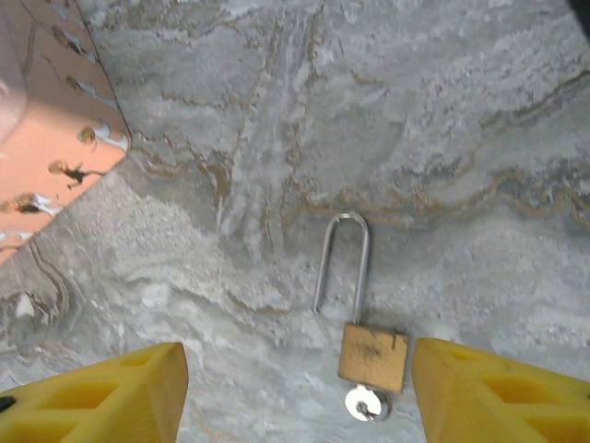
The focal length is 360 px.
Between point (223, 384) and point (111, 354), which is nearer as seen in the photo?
point (223, 384)

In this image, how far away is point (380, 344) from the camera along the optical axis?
0.160 meters

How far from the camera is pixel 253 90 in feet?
0.712

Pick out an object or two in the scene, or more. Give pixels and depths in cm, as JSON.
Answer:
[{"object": "key", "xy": [368, 403], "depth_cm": 16.4}, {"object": "small brass padlock", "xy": [371, 358], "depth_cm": 16.0}]

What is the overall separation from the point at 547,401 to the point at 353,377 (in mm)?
107

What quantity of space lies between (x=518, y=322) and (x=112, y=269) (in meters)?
0.241

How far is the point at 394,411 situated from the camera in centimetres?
16.5

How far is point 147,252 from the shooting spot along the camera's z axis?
0.236 metres

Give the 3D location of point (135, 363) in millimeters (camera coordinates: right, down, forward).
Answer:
(-36, 31, 79)

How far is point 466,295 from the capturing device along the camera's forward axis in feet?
0.520

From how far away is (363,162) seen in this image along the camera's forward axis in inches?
7.29

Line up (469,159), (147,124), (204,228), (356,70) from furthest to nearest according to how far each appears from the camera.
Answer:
(147,124)
(204,228)
(356,70)
(469,159)

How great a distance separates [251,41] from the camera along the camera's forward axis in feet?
0.727

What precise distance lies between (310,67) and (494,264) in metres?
0.140

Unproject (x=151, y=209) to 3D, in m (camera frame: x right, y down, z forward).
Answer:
(-0.096, -0.007, 0.239)

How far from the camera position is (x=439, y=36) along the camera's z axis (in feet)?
0.580

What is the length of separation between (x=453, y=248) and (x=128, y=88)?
0.242 meters

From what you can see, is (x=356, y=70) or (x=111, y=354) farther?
(x=111, y=354)
